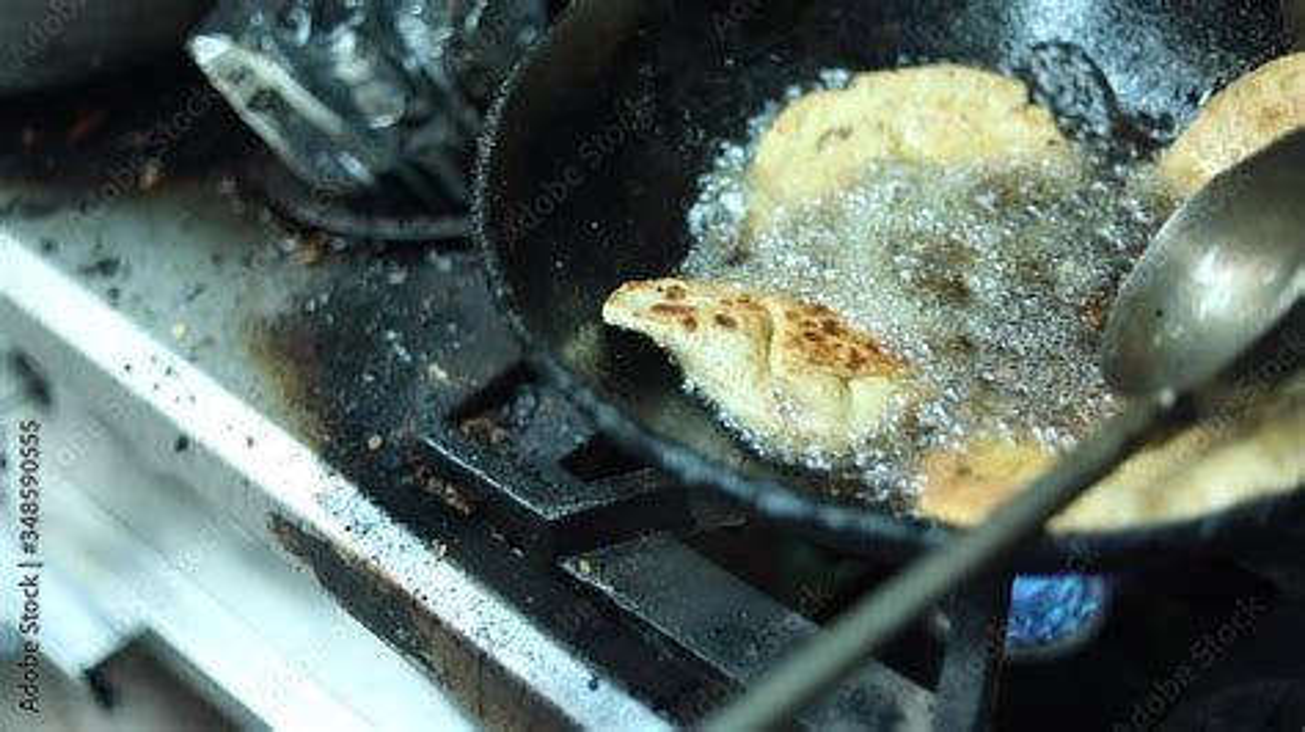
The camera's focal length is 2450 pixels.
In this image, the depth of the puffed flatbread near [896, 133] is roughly 92cm.
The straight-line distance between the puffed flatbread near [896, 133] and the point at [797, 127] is 4cm.
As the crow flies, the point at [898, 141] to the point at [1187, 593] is 20cm.
